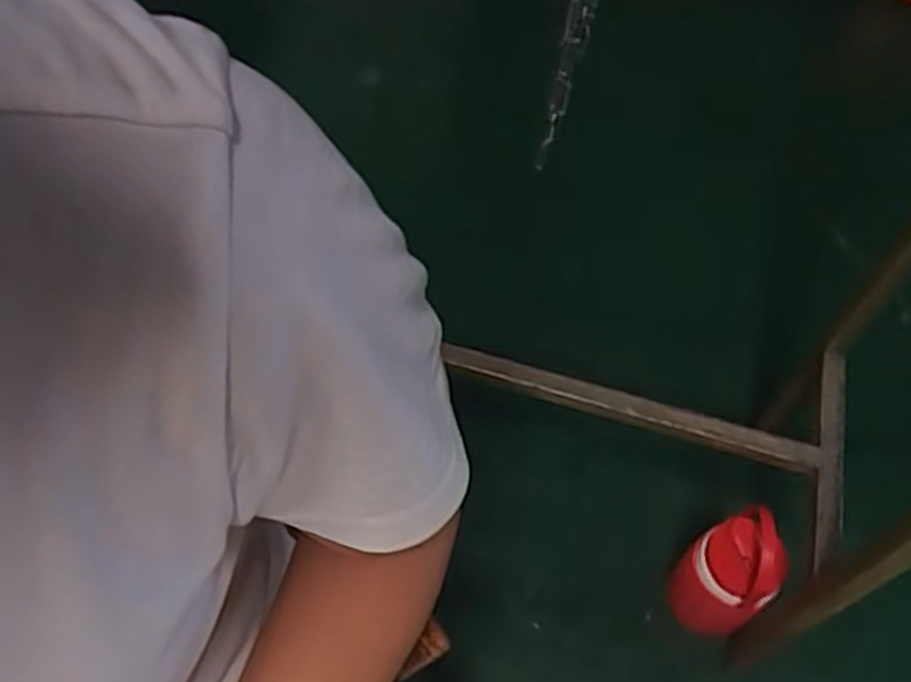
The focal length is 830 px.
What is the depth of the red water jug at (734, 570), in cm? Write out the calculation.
Opposite edges: (672, 614), (777, 530)
Actual span ≈ 19.2 cm
Span in the image = sqrt((777 - 672)^2 + (614 - 530)^2) = 134 px
Distance = focal length * actual span / span in the image = 830 * 19.2 / 134 = 118.9 cm
